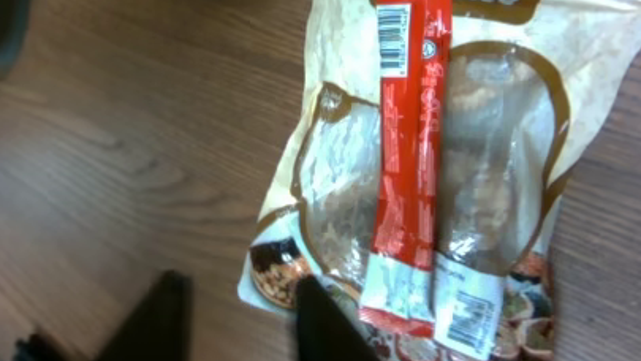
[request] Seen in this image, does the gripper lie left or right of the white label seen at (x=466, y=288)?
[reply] left
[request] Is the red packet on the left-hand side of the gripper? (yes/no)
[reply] no
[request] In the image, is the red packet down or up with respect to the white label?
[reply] up
